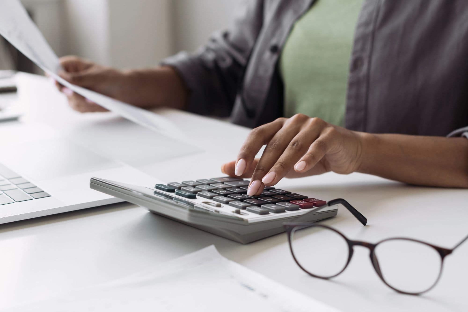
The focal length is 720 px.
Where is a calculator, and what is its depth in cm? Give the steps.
Pixel: (221, 204)
Edges: (89, 186), (333, 216)
Span in pixels = √((333 − 89)² + (216 − 186)²) = 246 px
Physical span ≈ 18.5 cm
Depth = focal length × physical span / span in pixels = 720 × 18.5 / 246 = 54.1 cm
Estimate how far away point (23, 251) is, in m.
0.519
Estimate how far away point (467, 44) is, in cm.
79.4
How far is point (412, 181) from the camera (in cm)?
66.8
